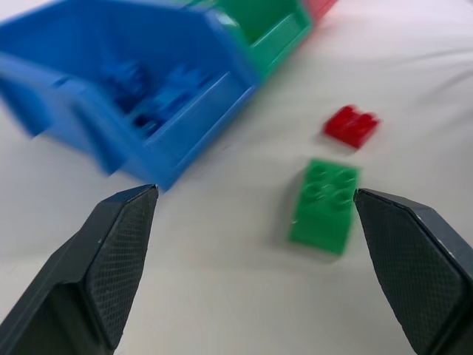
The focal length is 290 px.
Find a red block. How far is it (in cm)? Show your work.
Pixel: (350, 126)
Edge pixels: (333, 116), (371, 134)
Apparent span = √((371 - 333)² + (134 - 116)²) = 42 px
Actual span ≈ 3.1 cm
Depth = focal length · actual span / apparent span = 290 · 3.1 / 42 = 21.4 cm
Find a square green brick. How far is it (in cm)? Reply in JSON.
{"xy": [322, 216], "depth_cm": 16.0}
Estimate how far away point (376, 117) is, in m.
0.243
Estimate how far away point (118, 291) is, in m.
0.069
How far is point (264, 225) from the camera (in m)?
0.185
